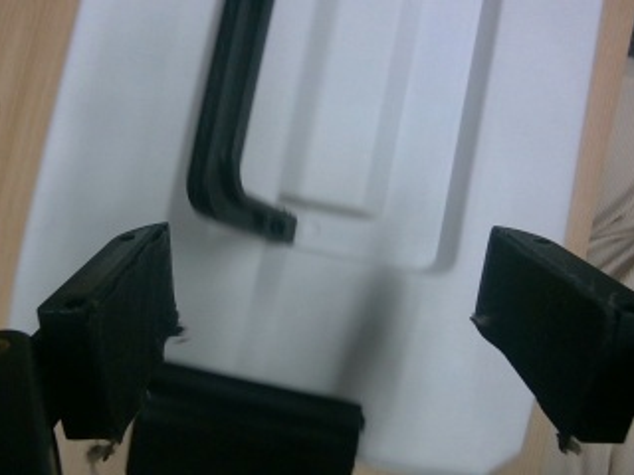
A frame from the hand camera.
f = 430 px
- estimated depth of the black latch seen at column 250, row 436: 5.0 in
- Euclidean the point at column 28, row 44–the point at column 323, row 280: 11.7 in
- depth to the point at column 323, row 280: 5.5 in
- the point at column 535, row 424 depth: 10.9 in
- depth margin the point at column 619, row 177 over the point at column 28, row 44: 1.7 in
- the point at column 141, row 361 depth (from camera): 3.1 in
